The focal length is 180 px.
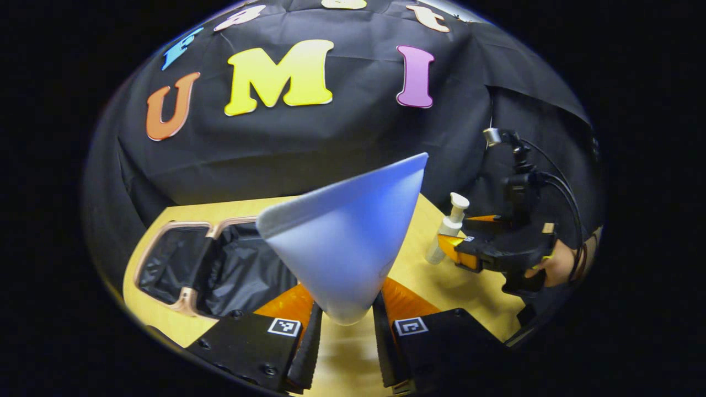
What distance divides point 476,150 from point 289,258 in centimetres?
84.1

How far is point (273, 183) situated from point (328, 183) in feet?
0.620

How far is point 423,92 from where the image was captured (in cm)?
46.2

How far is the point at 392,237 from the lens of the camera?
0.071 m

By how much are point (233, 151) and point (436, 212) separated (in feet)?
2.271

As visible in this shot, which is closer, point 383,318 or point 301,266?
point 301,266

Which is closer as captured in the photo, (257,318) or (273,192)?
(257,318)

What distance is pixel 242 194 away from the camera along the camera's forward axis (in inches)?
20.91

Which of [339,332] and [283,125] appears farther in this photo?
[283,125]

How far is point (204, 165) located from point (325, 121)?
449 mm

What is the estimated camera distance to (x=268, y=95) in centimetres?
37.9

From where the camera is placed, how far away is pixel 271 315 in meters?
0.071

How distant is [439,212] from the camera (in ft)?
1.722

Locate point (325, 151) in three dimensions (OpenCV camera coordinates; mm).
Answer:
(-84, -173, 523)

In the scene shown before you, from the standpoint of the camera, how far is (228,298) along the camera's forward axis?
21.9cm

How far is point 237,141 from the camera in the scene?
429mm

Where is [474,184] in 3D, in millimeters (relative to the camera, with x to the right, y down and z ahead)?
(580, -84, 678)

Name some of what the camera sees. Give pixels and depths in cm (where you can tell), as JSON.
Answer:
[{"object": "beige suitcase", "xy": [182, 264]}, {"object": "pale blue tube", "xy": [347, 237], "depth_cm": 5.5}, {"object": "pump bottle", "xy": [448, 229], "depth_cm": 28.1}]
